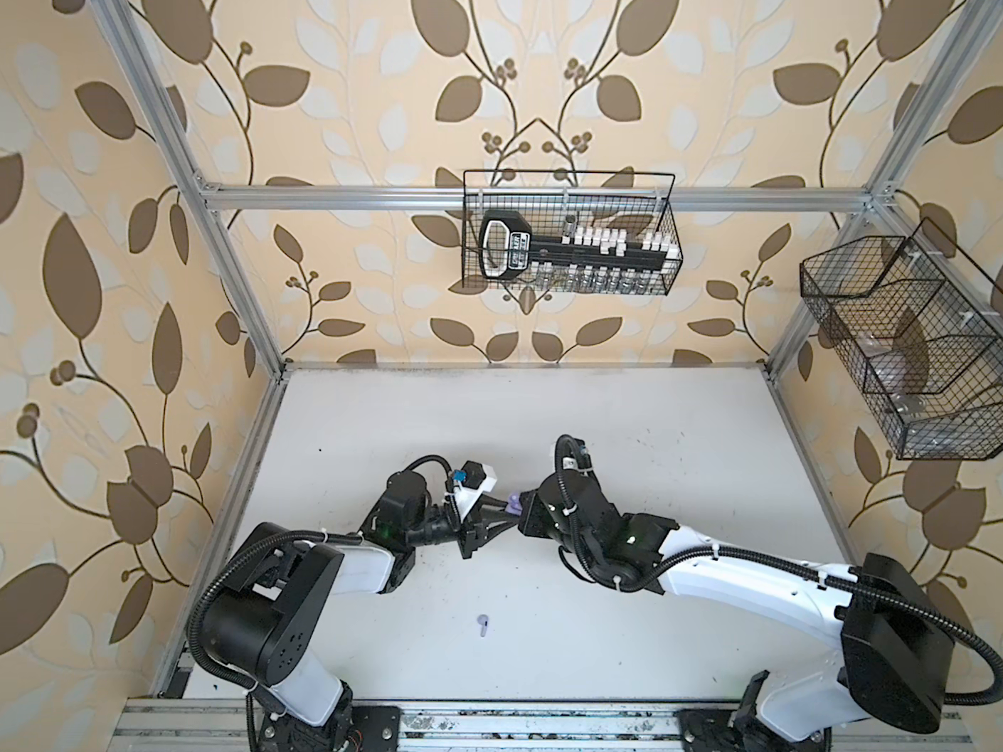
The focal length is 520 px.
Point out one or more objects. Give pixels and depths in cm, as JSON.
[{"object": "aluminium base rail", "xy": [893, 738], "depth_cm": 76.4}]
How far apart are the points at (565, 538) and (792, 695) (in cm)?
29.6
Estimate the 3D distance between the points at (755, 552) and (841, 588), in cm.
7.5
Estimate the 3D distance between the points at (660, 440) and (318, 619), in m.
0.793
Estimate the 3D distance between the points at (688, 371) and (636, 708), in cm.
75.2
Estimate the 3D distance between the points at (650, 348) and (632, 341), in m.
0.052
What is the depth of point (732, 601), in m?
0.520
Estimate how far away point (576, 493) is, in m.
0.607
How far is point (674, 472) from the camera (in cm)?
104.5
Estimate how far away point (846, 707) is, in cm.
51.4
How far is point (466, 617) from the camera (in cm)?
86.8
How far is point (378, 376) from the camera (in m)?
1.224
